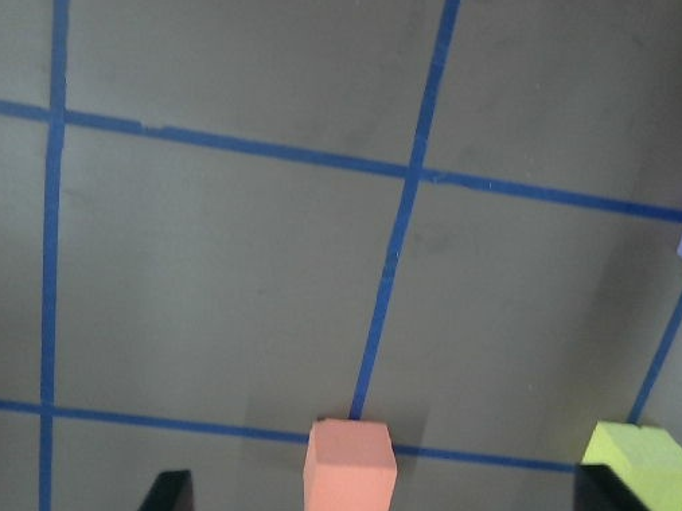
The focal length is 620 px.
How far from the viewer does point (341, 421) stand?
0.515 meters

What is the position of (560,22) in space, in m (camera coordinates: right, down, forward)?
(0.145, -0.154, 0.410)

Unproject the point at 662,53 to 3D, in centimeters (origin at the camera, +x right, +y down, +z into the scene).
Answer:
(21.9, -13.8, 42.1)

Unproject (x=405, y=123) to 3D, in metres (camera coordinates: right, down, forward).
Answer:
(0.044, -0.091, 0.428)

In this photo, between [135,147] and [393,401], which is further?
[393,401]

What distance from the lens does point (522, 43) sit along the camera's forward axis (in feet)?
1.355

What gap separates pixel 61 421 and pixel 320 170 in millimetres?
294

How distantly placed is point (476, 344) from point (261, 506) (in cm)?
23.6

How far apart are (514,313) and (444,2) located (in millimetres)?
238

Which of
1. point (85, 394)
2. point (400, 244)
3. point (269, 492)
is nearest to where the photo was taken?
point (400, 244)

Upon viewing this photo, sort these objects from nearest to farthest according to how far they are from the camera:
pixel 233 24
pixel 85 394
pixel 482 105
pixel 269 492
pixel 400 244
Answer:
pixel 233 24
pixel 482 105
pixel 400 244
pixel 85 394
pixel 269 492

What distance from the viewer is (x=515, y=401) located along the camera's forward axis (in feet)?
1.707

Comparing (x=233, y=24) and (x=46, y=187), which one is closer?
(x=233, y=24)

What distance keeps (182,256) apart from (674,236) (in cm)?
37.0

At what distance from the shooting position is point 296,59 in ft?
1.339

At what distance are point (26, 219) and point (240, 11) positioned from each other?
0.209m

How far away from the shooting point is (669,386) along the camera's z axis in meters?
0.525

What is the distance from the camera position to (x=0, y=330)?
1.534ft

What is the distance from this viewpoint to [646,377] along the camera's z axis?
520 mm

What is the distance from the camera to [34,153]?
421 mm

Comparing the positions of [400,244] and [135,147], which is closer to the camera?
[135,147]

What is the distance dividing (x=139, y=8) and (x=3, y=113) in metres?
0.116

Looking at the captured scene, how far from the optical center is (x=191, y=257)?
17.90 inches
